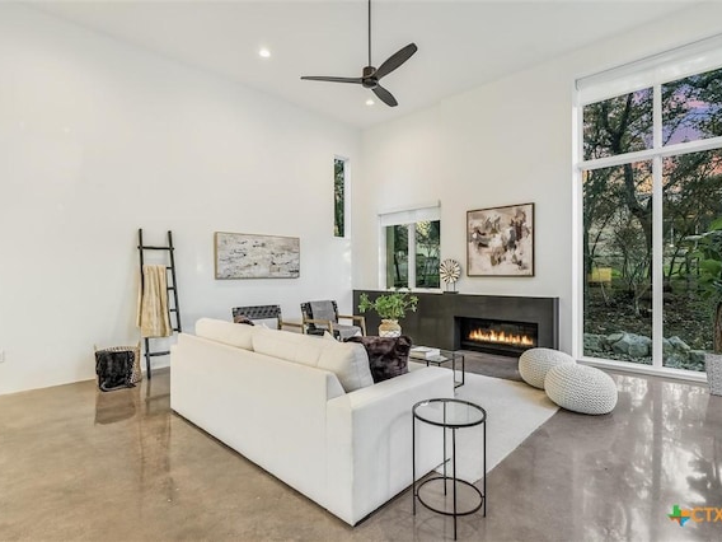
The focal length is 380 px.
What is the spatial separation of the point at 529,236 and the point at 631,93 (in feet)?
6.98

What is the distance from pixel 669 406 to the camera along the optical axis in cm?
346

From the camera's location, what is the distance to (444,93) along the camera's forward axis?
243 inches

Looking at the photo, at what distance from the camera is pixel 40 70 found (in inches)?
169

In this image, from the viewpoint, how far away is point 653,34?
14.4 ft

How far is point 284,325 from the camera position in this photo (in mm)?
5873

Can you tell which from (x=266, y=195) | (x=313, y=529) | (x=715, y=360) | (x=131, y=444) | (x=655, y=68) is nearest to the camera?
(x=313, y=529)

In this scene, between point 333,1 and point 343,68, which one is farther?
point 343,68

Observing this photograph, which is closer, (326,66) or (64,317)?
(64,317)

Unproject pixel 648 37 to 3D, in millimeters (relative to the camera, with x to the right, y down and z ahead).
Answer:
(3373, -2731, 4413)

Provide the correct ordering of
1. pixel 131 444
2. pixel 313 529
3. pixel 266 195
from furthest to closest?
1. pixel 266 195
2. pixel 131 444
3. pixel 313 529

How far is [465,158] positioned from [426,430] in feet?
16.0

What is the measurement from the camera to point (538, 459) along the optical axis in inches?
99.5

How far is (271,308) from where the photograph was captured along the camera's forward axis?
20.0ft

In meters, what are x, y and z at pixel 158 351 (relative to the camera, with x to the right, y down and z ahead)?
(-2.67, 1.07, 5.13)

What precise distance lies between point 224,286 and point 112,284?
1.41 metres

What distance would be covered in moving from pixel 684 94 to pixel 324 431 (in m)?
5.49

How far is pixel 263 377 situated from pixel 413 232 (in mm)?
5204

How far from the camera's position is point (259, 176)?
6189 millimetres

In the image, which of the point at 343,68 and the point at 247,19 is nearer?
the point at 247,19

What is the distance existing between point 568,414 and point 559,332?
2.03 metres

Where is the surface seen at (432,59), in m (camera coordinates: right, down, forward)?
(0.97, -2.85, 5.14)

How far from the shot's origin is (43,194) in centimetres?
431
